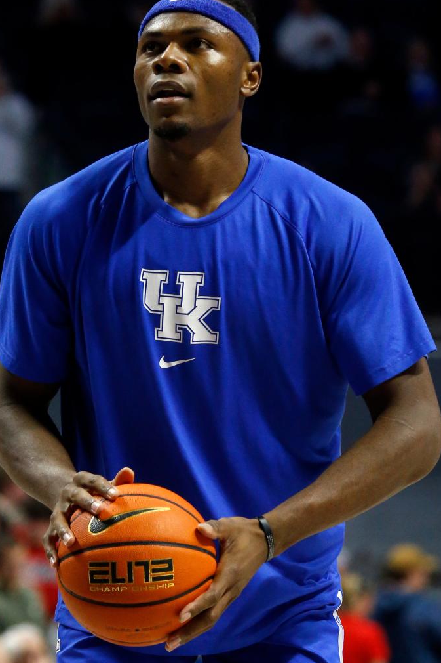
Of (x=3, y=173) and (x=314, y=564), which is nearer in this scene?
(x=314, y=564)

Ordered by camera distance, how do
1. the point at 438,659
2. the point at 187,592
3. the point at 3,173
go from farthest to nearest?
1. the point at 3,173
2. the point at 438,659
3. the point at 187,592

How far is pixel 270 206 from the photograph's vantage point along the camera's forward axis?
6.38m

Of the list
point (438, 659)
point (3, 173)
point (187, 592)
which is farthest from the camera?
point (3, 173)

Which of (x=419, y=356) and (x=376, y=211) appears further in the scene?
(x=376, y=211)

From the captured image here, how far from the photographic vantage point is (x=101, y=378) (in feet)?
20.9

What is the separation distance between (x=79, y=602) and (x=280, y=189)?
1.16 meters

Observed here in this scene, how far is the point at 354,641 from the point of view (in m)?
16.0

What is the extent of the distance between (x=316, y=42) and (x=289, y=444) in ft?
63.9

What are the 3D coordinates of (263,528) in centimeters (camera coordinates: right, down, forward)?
(9, 41, 584)

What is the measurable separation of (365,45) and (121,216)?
64.9 ft

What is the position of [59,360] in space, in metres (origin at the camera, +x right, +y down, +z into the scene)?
(-0.38, 0.07, 6.53)

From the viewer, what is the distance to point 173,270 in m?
6.28

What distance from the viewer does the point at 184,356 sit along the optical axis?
20.6 ft

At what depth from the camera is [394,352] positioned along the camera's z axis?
20.4 feet

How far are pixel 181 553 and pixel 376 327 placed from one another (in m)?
0.83

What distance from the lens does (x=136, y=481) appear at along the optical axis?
6.37 m

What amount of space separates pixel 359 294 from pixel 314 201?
27 centimetres

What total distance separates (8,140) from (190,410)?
54.0 feet

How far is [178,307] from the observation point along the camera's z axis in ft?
20.5

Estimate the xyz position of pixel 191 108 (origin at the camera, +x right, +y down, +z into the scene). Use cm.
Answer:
(-6, -49, 618)

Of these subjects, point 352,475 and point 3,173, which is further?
point 3,173

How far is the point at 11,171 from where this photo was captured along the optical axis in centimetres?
2267
